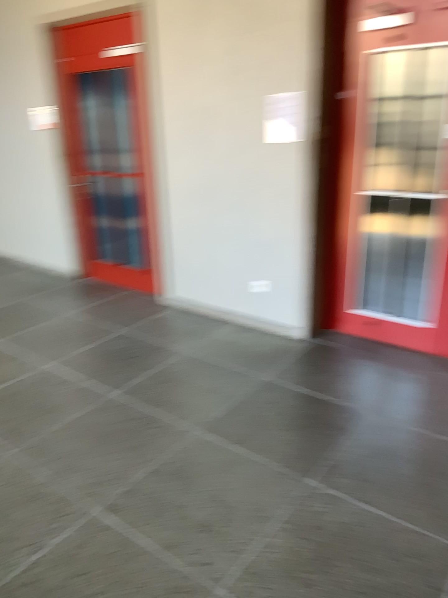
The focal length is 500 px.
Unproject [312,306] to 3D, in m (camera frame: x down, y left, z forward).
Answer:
(0.10, -0.68, 3.78)

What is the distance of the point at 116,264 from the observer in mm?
4688

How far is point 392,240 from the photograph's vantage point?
11.3ft

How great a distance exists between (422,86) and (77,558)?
124 inches

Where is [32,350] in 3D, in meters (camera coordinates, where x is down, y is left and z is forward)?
(0.43, 1.41, 3.68)

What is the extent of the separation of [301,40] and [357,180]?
3.25 feet

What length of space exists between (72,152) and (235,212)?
1.77m

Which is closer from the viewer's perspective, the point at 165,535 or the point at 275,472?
the point at 165,535

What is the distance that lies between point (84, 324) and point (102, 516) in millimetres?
2182

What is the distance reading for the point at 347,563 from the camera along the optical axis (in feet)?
6.08

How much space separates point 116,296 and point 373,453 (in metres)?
2.90

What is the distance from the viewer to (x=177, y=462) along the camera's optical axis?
242 centimetres

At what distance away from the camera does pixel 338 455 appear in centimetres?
244

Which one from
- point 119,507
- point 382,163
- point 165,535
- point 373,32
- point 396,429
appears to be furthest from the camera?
point 382,163

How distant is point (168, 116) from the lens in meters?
3.74

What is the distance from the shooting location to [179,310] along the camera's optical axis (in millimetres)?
4262

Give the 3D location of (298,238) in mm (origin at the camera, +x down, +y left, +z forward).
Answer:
(-400, -559, 3670)

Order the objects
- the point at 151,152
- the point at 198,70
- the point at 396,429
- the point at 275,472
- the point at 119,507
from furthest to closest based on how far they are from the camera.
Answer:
the point at 151,152
the point at 198,70
the point at 396,429
the point at 275,472
the point at 119,507

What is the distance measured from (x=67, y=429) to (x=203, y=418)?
0.74 meters

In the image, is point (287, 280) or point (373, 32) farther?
point (287, 280)

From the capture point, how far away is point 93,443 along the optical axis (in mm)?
2578

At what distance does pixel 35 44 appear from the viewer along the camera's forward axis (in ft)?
14.2

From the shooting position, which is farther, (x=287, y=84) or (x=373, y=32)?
(x=287, y=84)
